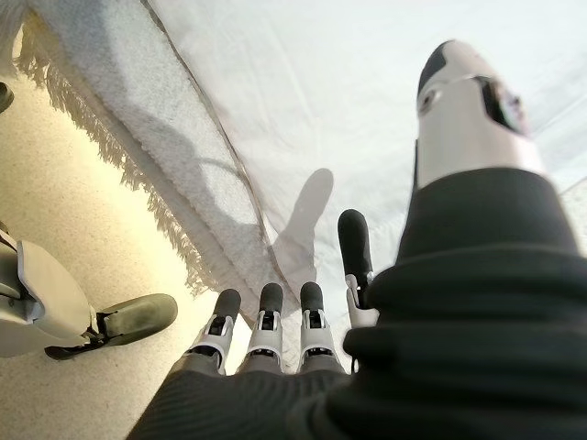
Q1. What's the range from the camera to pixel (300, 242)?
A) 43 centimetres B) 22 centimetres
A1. B

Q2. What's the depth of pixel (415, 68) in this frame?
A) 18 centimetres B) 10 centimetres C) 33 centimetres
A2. A

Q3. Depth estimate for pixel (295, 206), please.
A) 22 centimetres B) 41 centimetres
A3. A

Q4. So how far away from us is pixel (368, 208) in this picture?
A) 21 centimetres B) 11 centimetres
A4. A

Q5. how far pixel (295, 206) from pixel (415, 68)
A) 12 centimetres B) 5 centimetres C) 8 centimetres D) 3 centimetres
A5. A

